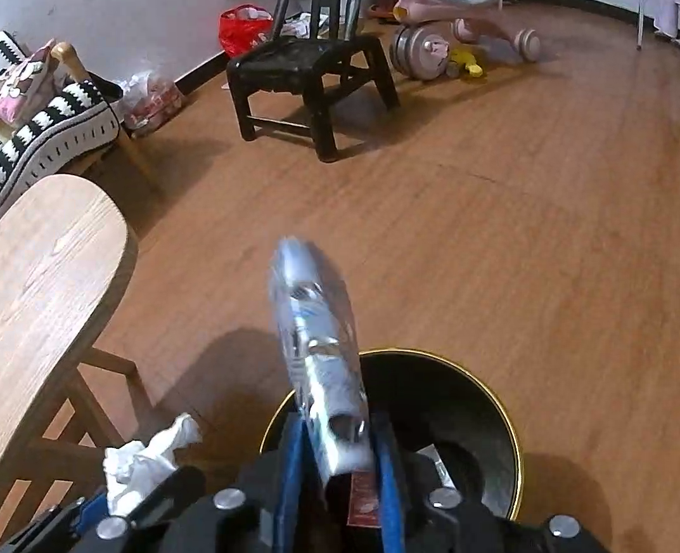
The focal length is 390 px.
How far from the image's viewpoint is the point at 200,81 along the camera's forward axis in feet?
6.135

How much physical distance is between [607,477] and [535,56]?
1.514 m

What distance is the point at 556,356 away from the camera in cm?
57.0

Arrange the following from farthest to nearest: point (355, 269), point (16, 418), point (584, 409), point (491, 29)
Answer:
point (491, 29) → point (355, 269) → point (584, 409) → point (16, 418)

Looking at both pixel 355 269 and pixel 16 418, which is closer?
pixel 16 418

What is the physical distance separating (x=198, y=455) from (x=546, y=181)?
95.8 centimetres

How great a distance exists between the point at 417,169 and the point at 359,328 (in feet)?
1.535

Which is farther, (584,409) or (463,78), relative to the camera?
(463,78)

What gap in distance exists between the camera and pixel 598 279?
0.636 m

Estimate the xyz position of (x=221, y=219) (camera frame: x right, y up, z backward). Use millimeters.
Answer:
(-314, 157, -1004)

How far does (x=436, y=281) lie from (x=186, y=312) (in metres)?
0.541

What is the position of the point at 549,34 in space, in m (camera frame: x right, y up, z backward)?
(1.048, 1.285, -1.497)

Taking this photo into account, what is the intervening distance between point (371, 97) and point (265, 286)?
0.818m

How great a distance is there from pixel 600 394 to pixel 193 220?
3.443 ft

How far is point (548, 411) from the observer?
518 mm

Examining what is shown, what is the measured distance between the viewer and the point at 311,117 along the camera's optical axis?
975 millimetres

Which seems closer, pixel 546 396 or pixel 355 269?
pixel 546 396

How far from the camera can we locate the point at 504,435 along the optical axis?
301mm

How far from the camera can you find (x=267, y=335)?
735mm

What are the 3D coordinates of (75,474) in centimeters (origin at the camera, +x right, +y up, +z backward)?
(-29.9, -20.8, -31.8)

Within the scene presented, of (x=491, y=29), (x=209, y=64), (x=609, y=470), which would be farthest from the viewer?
(x=209, y=64)

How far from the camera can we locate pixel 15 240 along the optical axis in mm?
392

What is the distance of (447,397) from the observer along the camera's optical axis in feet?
1.230
